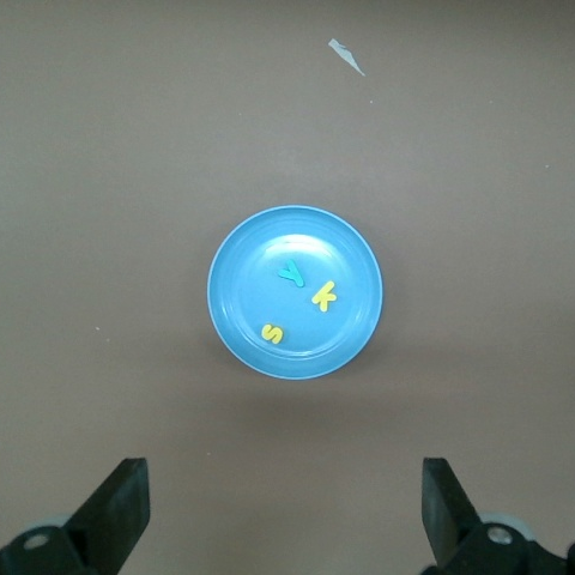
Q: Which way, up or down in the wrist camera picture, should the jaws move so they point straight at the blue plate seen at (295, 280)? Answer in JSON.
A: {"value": "up"}
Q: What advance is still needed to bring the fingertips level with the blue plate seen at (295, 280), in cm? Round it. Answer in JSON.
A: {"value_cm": 38}
